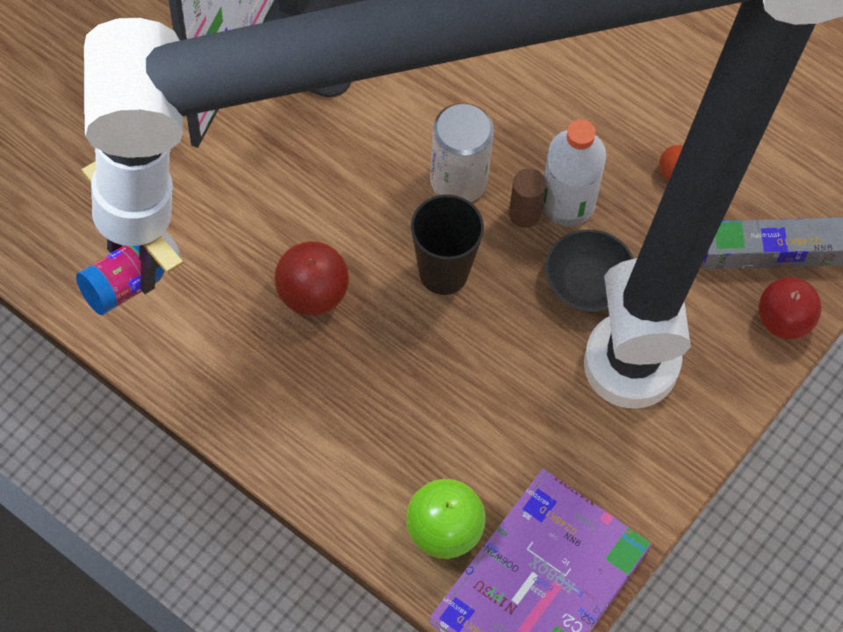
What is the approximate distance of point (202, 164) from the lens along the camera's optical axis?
233.7 cm

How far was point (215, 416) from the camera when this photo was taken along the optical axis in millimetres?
2208

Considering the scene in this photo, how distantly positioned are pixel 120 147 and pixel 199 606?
1.45 metres

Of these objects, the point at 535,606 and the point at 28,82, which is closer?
the point at 535,606

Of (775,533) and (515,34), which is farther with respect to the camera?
(775,533)

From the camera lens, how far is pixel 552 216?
7.574 ft

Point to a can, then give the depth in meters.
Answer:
(461, 151), 2.214 meters

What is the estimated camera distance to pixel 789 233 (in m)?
2.27

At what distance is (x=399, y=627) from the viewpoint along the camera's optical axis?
3.02 meters

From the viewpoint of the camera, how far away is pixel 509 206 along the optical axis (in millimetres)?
2306

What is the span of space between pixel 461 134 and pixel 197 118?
0.29 m

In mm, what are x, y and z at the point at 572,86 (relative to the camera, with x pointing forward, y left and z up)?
(2393, -178, 269)

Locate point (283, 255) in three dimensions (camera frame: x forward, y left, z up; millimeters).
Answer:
(2228, 151, 66)

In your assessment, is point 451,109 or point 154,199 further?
point 451,109

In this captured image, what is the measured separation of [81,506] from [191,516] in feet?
0.55

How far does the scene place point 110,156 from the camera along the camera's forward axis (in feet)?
5.68

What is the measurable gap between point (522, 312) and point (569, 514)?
0.813ft

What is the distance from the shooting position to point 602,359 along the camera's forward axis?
2.21 metres
